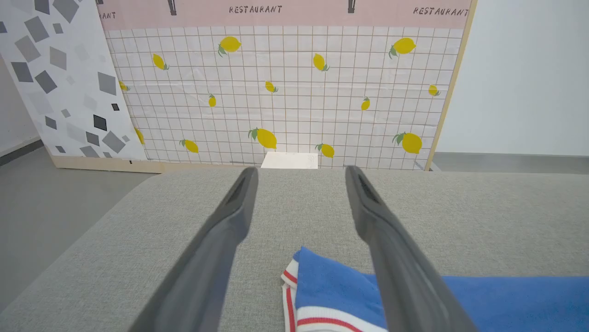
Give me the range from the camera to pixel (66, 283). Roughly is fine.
23 centimeters.
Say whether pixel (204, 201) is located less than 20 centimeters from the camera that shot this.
No.
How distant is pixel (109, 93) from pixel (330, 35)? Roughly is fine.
89 centimeters.
